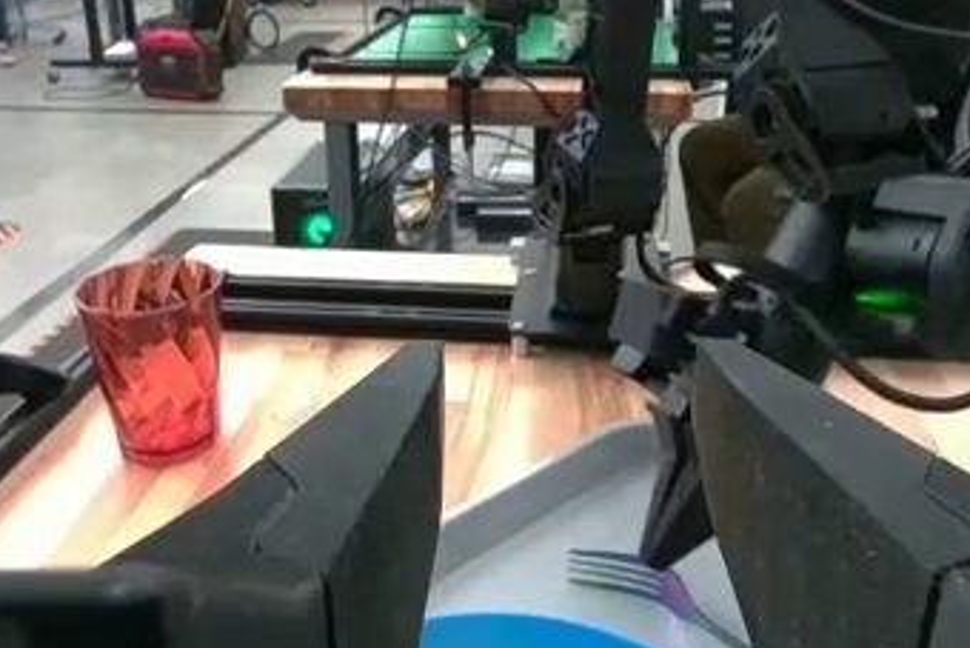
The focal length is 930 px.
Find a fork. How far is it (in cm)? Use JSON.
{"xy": [614, 572], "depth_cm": 50.2}
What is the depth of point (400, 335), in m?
0.77
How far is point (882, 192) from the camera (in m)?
0.43
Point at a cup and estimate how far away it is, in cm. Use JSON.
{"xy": [144, 301], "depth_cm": 61.5}
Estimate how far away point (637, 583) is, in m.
0.49
